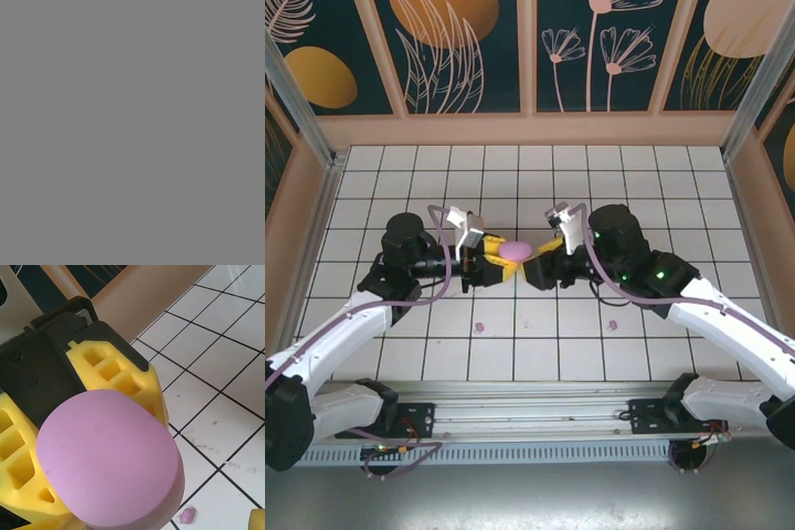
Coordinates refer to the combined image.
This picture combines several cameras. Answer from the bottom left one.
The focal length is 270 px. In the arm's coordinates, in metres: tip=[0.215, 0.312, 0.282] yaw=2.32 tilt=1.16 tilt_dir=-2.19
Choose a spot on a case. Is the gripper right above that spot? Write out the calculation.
Case: at (108, 464)
Going straight down, the gripper lands at: (167, 524)
Error right in the picture ~ -0.006 m
Error up in the picture ~ 0.011 m
Picture right, in the arm's axes = (cos(yaw), sin(yaw)) = (cos(2.32), sin(2.32)) = (-0.681, 0.732)
Picture up, in the arm's axes = (-sin(yaw), cos(yaw)) = (-0.732, -0.681)
Move = error right * picture right + error up * picture up = -0.006 * (-0.681, 0.732) + 0.011 * (-0.732, -0.681) = (-0.004, -0.012) m
Goal = tip + move = (0.215, 0.312) + (-0.004, -0.012) = (0.211, 0.300) m
Distance to move = sqrt((-0.004)**2 + (-0.012)**2) = 0.013 m
Lined up (within 0.02 m)? 0.013 < 0.02, so yes
